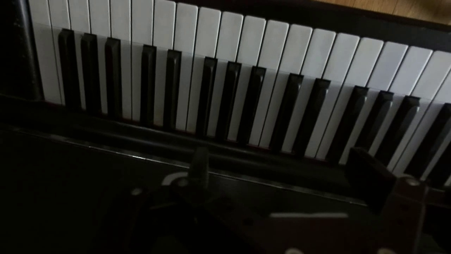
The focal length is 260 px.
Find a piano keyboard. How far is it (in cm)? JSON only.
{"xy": [208, 42], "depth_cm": 27.6}
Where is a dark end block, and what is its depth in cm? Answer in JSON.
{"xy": [17, 53], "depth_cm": 30.0}
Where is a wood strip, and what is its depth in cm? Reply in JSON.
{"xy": [106, 132], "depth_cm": 30.8}
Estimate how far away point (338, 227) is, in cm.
9.0
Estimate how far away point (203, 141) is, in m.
0.311
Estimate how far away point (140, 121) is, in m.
0.324
